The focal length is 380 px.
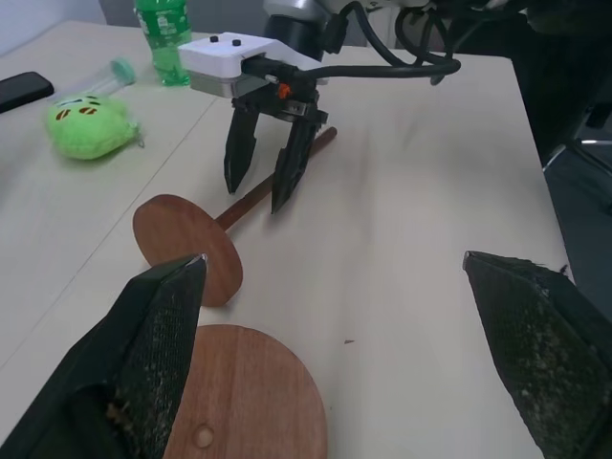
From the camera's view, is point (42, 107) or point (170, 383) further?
point (42, 107)

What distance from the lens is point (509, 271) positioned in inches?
3.24

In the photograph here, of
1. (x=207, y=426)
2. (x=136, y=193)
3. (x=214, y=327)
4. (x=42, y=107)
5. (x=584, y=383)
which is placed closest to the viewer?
(x=584, y=383)

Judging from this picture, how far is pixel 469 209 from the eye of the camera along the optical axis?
1.119ft

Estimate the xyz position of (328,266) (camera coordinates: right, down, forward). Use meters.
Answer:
(0.017, 0.027, 0.302)

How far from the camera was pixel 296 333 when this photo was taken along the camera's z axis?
0.265m

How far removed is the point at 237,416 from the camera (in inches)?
8.57

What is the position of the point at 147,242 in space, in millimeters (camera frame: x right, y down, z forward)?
(-107, 7, 255)

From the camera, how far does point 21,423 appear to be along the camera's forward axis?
5.3 centimetres

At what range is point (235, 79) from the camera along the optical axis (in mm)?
228

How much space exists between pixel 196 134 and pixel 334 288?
0.260 meters

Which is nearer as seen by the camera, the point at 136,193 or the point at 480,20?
the point at 480,20

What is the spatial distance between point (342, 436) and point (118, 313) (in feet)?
0.635

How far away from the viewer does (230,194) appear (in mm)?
360

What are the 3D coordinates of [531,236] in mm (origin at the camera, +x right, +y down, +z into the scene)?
(190, 4, 320)

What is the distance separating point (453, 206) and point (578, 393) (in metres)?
0.300

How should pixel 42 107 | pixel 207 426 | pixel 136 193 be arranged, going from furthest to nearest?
pixel 42 107, pixel 136 193, pixel 207 426

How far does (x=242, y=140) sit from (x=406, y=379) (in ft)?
0.738

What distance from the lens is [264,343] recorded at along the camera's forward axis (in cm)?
24.8

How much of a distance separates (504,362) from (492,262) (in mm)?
23

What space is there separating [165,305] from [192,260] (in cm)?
2.1

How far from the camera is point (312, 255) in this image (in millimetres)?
309

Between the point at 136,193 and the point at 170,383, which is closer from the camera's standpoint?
the point at 170,383
